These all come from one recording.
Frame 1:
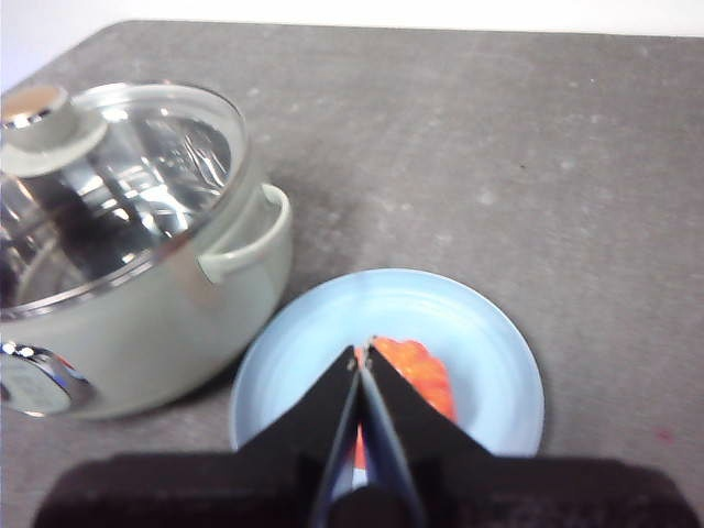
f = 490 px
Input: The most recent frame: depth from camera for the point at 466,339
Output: 14.2 inches
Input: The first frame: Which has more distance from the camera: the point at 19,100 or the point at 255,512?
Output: The point at 19,100
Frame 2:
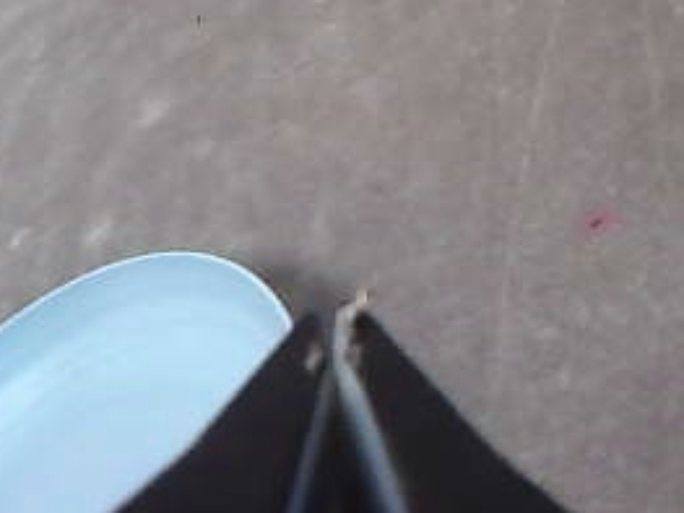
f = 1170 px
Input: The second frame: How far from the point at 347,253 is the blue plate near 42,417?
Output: 4.4 inches
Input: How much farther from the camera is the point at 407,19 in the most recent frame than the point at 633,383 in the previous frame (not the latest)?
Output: 2.9 inches
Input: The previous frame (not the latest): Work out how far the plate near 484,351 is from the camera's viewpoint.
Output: 13.8 inches
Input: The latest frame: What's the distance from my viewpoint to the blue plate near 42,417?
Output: 14.8 inches
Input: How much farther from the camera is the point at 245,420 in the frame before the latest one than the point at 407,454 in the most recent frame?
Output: 9.1 inches
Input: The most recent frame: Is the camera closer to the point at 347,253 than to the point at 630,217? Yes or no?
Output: No
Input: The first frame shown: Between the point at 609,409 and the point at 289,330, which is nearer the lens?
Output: The point at 609,409
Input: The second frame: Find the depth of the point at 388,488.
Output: 3.6 inches
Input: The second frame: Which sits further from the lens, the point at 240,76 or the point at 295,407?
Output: The point at 240,76
